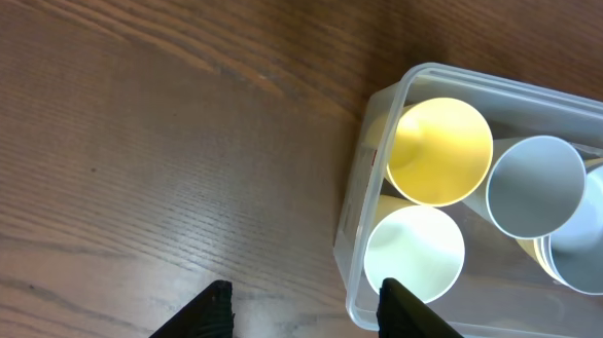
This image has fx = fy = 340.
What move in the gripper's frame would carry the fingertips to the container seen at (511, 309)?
right: 23.5 centimeters; down: 21.7 centimeters; forward: 19.2 centimeters
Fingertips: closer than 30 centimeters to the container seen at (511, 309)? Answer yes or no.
no
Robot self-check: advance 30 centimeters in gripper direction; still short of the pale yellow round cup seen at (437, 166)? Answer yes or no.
no
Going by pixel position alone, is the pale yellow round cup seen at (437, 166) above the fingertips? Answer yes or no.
yes
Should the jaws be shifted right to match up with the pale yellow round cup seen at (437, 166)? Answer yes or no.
yes
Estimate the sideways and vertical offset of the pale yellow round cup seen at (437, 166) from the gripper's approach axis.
right: 11.5 centimeters; down: 4.0 centimeters
